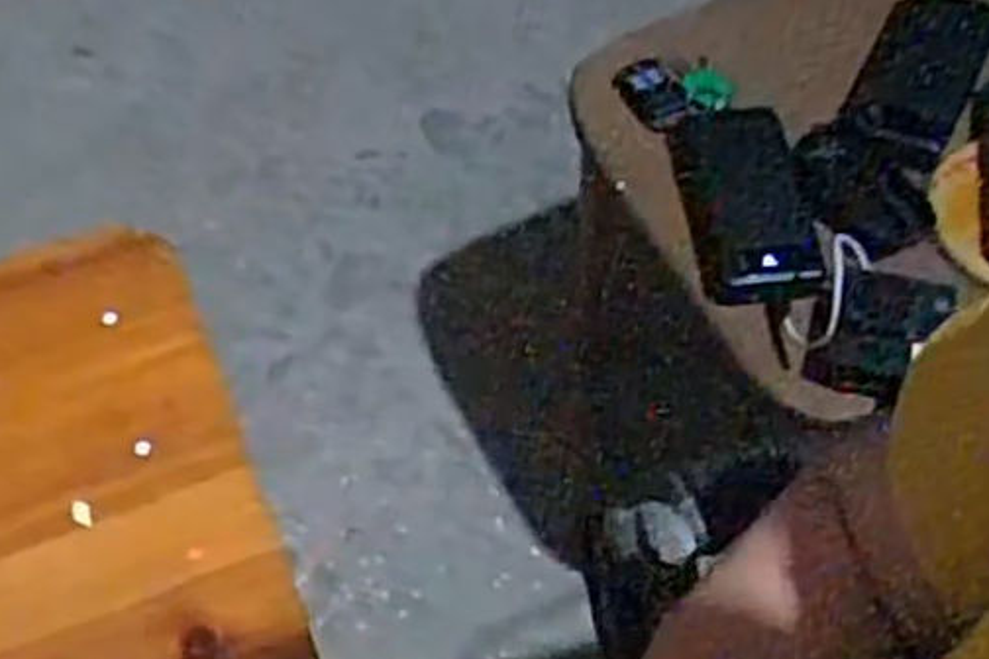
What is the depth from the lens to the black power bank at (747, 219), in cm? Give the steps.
Edge pixels: (721, 110), (771, 302)
Actual size across the view ≈ 13.9 cm
Apparent size = √((771 - 721)² + (302 - 110)²) = 198 px
Focal length ≈ 1270 px
Distance = focal length · actual size / apparent size = 1270 · 13.9 / 198 = 89.2 cm
